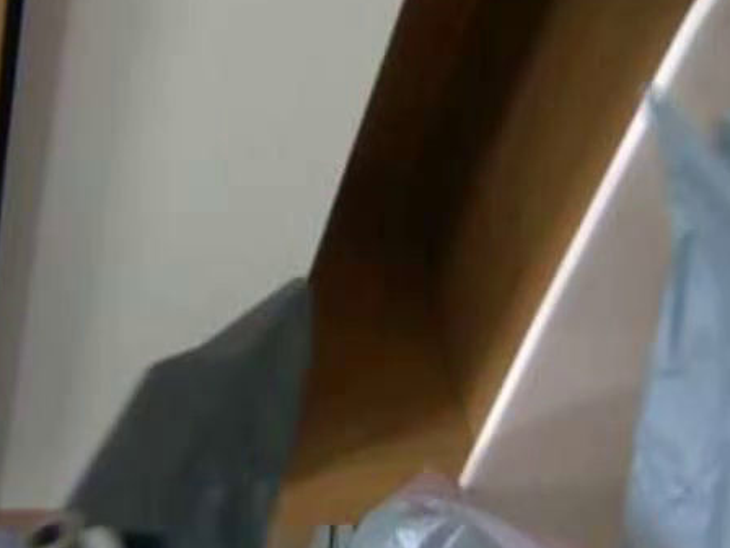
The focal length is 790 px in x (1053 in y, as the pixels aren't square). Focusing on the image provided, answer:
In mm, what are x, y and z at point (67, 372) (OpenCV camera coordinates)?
(-158, 39, 466)

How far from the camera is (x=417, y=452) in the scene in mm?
645

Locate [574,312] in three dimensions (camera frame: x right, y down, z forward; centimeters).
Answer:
(8.0, 1.1, 29.6)

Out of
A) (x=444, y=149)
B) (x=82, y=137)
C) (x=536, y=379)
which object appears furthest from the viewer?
(x=444, y=149)

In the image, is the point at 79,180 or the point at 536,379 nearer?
the point at 536,379

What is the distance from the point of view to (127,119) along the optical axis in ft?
1.267

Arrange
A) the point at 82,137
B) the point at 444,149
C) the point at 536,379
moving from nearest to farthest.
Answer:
the point at 536,379
the point at 82,137
the point at 444,149

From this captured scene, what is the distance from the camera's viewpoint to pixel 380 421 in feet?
2.130

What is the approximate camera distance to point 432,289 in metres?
0.760

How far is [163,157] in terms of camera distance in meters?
0.403

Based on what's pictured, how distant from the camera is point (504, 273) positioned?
0.654 metres

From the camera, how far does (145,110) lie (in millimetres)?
386

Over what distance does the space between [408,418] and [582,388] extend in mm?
356

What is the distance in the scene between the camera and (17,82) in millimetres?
357

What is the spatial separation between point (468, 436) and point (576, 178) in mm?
197

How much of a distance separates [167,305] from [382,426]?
23.6cm

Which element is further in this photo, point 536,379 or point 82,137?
point 82,137

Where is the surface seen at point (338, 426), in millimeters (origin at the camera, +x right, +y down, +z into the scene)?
(-18, 87, 629)

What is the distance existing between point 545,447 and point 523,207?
330 mm

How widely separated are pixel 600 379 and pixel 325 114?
0.177 metres

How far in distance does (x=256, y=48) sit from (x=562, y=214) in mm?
291

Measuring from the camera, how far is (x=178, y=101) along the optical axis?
38.8cm
